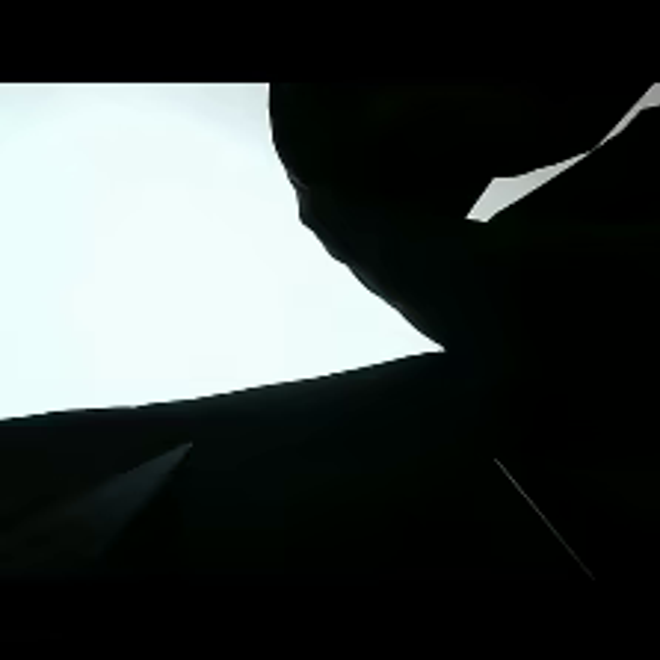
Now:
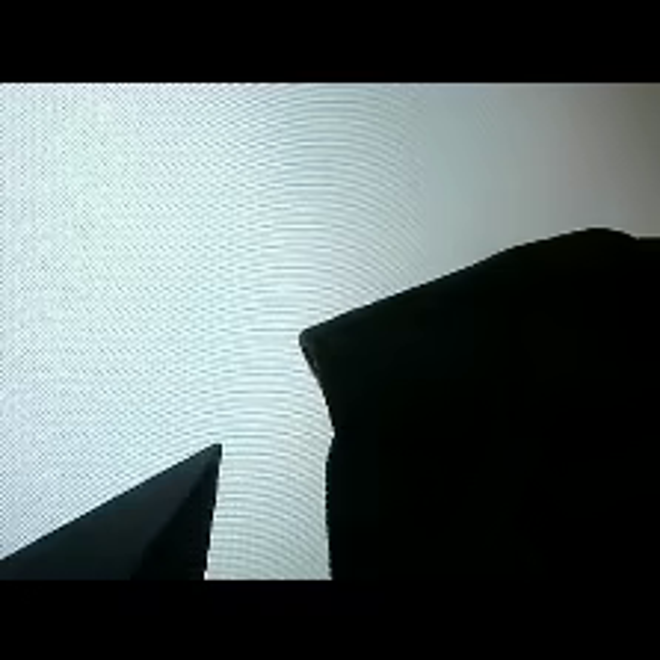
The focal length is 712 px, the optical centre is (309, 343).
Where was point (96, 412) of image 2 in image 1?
out of view
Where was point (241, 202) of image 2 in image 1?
out of view
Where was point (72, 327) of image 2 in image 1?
out of view
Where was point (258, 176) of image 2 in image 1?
out of view
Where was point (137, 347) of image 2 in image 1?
out of view
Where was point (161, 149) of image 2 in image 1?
out of view
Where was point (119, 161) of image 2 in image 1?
out of view
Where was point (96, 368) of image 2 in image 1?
out of view
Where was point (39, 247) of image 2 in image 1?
out of view
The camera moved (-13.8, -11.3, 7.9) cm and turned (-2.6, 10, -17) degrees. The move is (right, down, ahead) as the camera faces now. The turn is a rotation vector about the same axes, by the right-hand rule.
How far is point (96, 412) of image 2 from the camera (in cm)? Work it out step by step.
Match in image 1: out of view, so can't triangulate
Estimated depth ≈ 18.4 cm
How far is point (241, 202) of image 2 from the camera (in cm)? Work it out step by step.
Match in image 1: out of view, so can't triangulate
Estimated depth ≈ 19.7 cm
